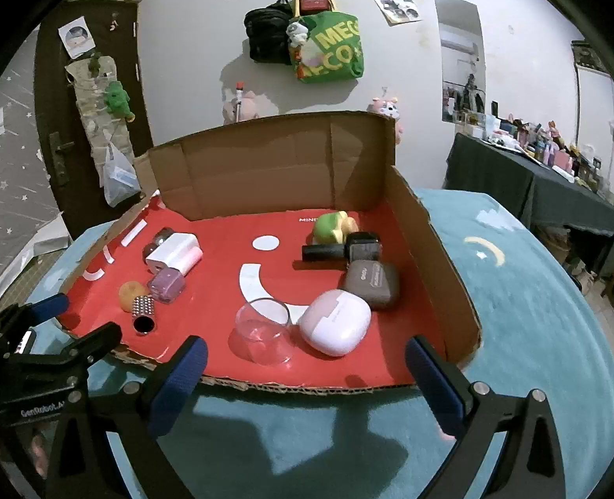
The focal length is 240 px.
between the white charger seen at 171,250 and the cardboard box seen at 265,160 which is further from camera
cardboard box
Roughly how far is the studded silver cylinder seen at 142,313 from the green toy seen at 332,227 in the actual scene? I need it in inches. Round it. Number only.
8
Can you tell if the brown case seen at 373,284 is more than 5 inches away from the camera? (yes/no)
Yes.
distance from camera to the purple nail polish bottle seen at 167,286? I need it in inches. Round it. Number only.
8
